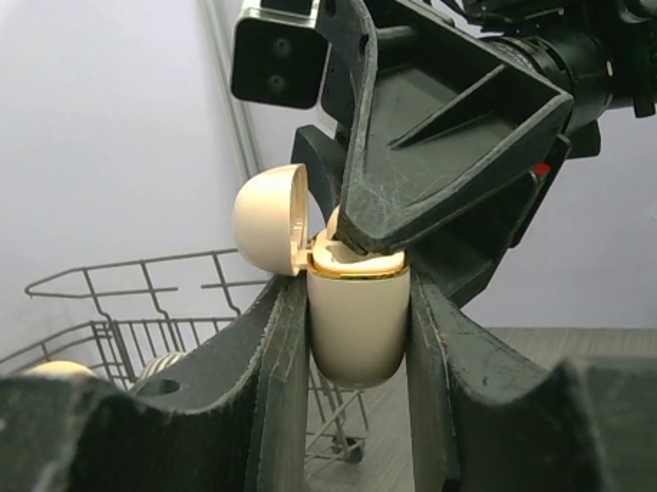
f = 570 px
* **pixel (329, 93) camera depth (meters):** 0.233
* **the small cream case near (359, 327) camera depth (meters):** 0.118
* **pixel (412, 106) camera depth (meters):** 0.164
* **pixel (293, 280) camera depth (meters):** 0.131
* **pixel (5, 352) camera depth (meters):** 0.723
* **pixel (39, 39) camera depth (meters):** 0.759
